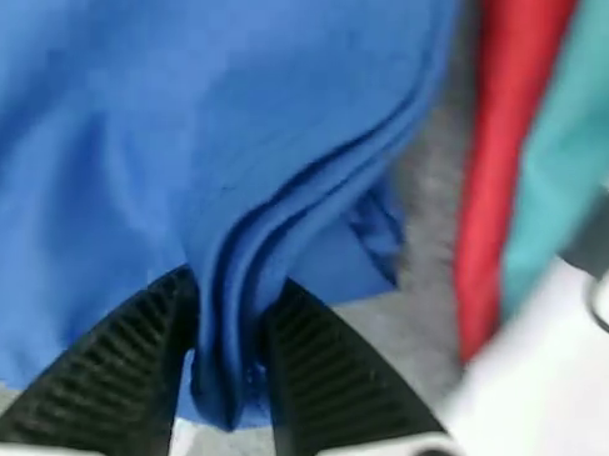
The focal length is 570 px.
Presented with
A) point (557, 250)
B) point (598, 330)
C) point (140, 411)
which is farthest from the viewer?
point (557, 250)

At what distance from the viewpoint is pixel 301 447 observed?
8.5cm

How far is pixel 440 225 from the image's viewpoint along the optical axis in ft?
0.663

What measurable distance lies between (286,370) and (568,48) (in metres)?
0.126

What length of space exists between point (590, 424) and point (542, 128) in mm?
88

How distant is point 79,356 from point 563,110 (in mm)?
147

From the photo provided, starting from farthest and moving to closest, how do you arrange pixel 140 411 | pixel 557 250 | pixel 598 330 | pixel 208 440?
1. pixel 208 440
2. pixel 557 250
3. pixel 598 330
4. pixel 140 411

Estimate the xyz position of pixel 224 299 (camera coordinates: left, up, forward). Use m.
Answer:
(0.018, -0.016, 0.125)

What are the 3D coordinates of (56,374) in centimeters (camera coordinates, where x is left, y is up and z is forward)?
(4.1, -2.4, 9.3)

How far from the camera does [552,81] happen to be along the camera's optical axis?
173 millimetres

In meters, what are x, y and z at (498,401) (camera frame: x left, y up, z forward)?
(-0.057, -0.051, 0.176)

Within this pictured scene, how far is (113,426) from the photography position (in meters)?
0.084

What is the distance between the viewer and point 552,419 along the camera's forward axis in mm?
175

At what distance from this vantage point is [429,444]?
82mm

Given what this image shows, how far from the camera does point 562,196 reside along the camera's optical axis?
0.178 metres

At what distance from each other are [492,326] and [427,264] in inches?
1.16

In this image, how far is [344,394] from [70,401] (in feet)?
0.144

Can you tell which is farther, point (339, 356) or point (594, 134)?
point (594, 134)

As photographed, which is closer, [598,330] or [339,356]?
[339,356]

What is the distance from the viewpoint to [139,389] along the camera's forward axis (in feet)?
0.303

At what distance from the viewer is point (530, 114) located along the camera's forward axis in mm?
177

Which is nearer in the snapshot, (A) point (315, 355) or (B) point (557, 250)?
(A) point (315, 355)

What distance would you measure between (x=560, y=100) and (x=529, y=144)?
15 millimetres
